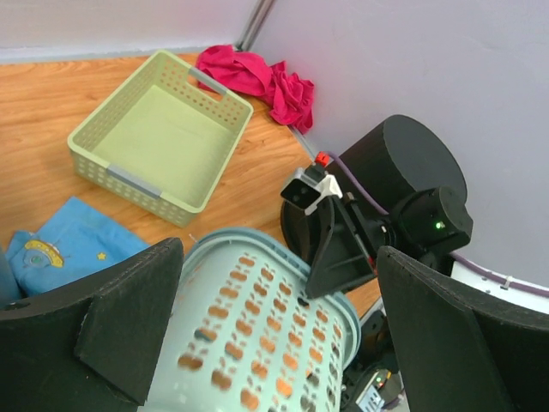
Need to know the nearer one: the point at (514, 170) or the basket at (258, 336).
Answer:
The basket at (258, 336)
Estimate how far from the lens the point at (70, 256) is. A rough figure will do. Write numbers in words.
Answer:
Eighteen inches
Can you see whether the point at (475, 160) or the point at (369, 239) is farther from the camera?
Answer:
The point at (475, 160)
